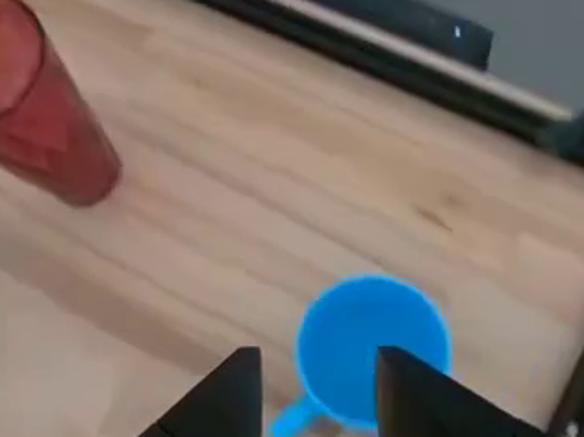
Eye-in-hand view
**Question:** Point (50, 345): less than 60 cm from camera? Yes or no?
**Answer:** yes

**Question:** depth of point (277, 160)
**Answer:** 49.2 cm

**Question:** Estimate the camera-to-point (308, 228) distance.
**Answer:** 47.0 cm

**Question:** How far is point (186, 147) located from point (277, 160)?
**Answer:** 7.7 cm

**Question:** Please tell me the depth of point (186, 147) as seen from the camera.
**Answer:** 50.2 cm

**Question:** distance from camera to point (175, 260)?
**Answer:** 46.6 cm

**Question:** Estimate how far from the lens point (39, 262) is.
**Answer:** 47.3 cm

